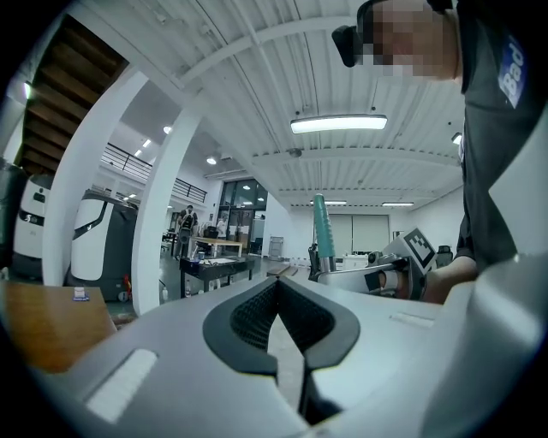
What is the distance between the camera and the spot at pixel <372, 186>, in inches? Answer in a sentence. Relative to the camera, the spot at pixel <372, 186> sits at a depth of 126.7 inches.
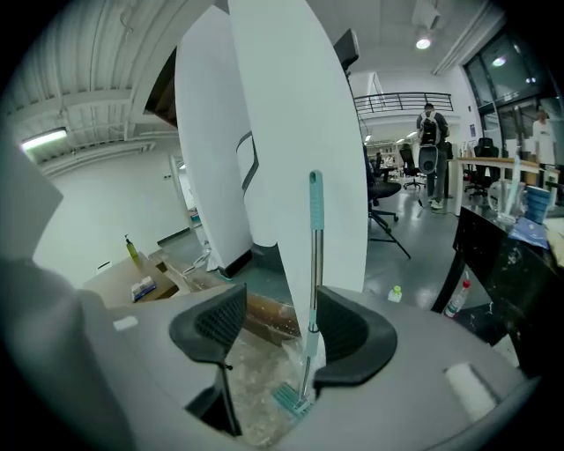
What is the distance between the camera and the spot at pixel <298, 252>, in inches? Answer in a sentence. Relative to the camera, the spot at pixel <298, 252> sits at a depth of 12.7 inches.
